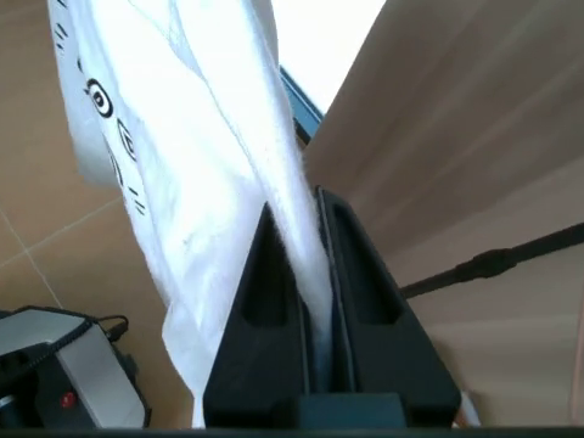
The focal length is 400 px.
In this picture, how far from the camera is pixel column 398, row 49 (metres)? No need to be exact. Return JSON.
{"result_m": 0.73}
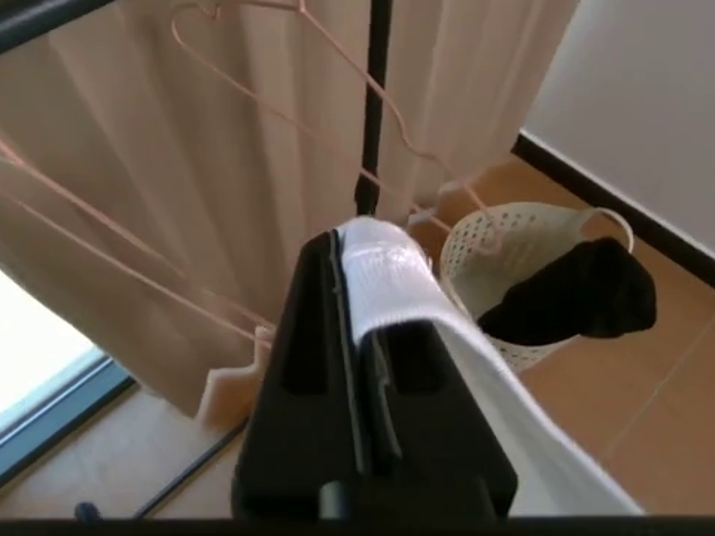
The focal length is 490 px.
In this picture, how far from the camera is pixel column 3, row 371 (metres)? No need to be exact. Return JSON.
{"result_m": 1.12}
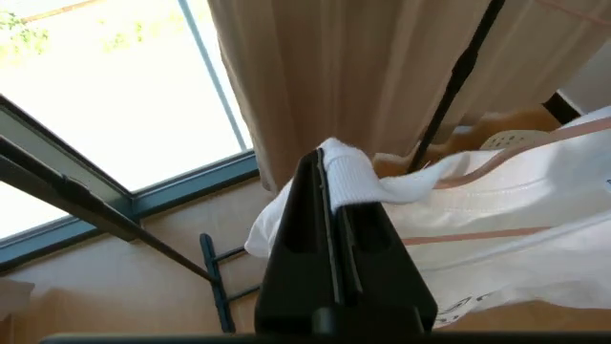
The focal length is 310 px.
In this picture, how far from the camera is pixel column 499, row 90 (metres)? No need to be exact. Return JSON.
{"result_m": 1.29}
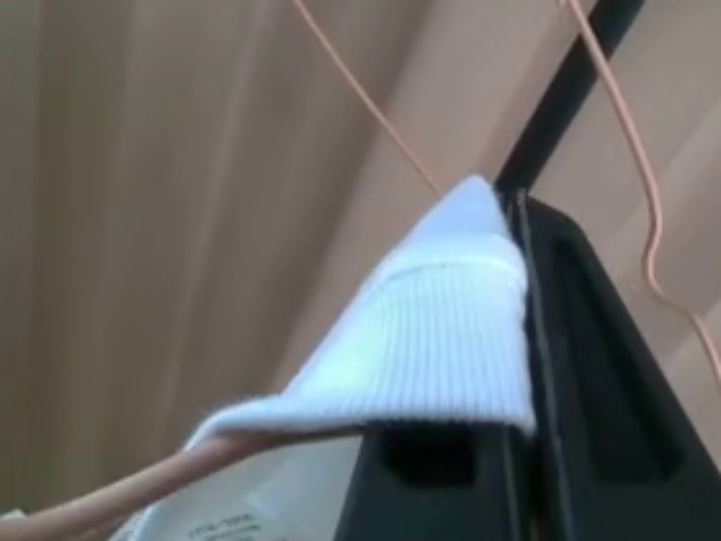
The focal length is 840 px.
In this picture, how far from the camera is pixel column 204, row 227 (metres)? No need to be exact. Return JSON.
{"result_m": 0.79}
